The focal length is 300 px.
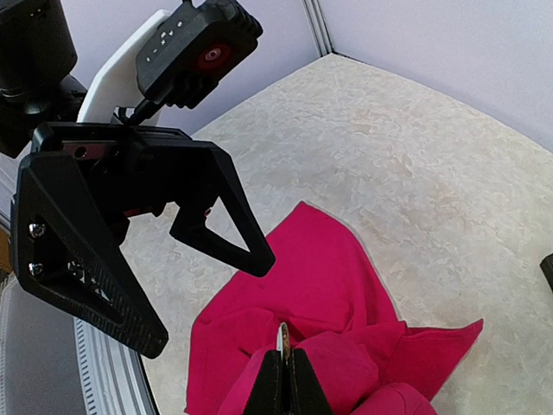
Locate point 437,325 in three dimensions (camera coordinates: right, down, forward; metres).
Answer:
(0.174, 0.128, 0.273)

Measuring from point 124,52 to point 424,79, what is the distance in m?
0.61

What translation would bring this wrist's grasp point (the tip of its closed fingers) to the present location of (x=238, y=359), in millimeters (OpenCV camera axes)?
(-49, 126, 222)

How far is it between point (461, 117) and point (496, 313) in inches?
13.74

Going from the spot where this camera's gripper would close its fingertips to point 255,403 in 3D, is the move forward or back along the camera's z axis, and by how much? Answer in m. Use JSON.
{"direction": "back", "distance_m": 0.033}

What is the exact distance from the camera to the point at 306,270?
366 mm

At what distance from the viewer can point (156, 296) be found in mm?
425

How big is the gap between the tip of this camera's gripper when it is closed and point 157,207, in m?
0.13

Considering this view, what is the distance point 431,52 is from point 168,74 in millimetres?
567

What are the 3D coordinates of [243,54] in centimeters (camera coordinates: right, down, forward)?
(-1.5, -6.6, 11.4)

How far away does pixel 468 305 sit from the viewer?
0.27 meters

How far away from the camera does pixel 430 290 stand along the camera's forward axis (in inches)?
11.80

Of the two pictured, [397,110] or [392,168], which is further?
[397,110]

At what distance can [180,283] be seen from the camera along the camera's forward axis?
1.398 ft

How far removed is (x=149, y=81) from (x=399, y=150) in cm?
42.3

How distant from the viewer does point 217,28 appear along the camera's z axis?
3.60 inches

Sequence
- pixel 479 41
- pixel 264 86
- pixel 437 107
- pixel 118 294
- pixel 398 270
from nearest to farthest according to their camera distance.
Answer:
pixel 118 294 < pixel 398 270 < pixel 479 41 < pixel 437 107 < pixel 264 86

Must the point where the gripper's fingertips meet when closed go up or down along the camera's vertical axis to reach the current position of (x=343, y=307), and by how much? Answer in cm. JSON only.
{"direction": "down", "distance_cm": 6.1}

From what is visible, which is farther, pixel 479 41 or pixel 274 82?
pixel 274 82

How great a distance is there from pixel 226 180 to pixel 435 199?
0.32m

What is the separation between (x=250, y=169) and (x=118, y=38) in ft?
1.40

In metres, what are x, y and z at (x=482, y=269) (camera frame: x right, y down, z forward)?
(0.242, 0.073, 0.287)

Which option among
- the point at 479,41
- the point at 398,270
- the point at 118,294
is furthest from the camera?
the point at 479,41

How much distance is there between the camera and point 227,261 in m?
0.17

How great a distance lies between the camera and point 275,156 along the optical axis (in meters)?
0.53

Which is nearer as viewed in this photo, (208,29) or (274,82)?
(208,29)

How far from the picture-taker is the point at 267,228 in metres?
0.43
